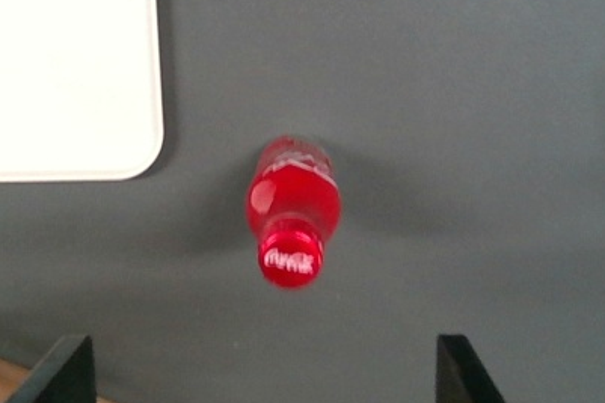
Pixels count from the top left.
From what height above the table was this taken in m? The camera is at 0.412 m.
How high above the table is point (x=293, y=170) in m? Its height is 0.114 m.
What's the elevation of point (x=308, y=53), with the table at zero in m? It's 0.000 m up.
